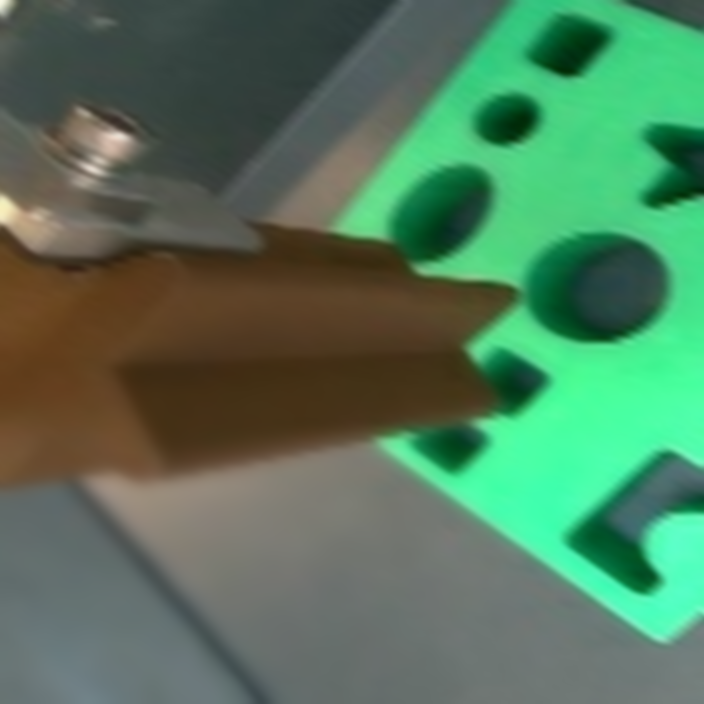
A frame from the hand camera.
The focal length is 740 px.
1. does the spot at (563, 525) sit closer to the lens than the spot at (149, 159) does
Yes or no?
Yes.
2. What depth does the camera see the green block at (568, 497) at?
It's about 0.356 m away.
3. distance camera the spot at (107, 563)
Looks like 0.530 m.
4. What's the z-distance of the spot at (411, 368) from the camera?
It's about 0.163 m away.
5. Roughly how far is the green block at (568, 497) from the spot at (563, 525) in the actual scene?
About 0.014 m.
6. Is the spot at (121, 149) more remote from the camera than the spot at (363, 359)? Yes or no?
No.
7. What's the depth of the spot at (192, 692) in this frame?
It's about 0.485 m away.
